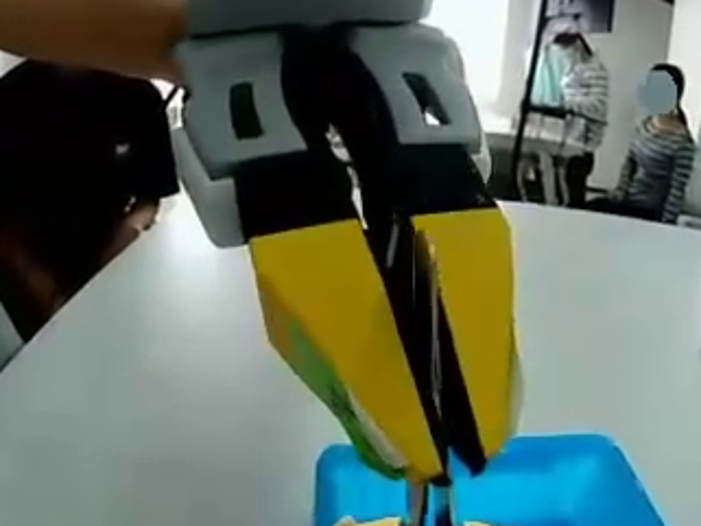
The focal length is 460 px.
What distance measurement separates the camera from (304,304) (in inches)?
2.99

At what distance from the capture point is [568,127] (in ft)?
6.412

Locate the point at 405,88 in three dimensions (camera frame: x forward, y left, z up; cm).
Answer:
(11.8, -1.3, 4.7)

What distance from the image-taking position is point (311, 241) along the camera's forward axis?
0.270ft

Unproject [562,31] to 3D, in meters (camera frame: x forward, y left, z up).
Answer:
(1.607, -0.822, 0.998)

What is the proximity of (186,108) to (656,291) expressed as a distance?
0.501 meters

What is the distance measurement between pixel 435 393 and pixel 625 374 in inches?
11.46

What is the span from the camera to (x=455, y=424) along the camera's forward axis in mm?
73

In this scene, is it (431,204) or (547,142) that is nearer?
(431,204)

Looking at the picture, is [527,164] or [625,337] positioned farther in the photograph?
[527,164]

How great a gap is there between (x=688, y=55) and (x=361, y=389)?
4541 mm

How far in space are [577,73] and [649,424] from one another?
1809 mm

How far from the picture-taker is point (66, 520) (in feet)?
0.548

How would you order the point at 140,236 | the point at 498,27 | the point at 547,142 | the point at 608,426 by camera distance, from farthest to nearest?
the point at 498,27
the point at 547,142
the point at 140,236
the point at 608,426

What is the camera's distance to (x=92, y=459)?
20.7 cm

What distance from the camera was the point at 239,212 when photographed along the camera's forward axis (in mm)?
93

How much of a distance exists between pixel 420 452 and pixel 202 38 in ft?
0.421

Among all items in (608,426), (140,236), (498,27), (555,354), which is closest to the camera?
(608,426)

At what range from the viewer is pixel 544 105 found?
167.6cm

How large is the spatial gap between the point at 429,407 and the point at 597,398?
0.252 metres

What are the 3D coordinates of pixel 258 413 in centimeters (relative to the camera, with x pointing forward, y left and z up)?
(25.1, 5.5, -8.4)

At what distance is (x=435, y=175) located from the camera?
0.326ft
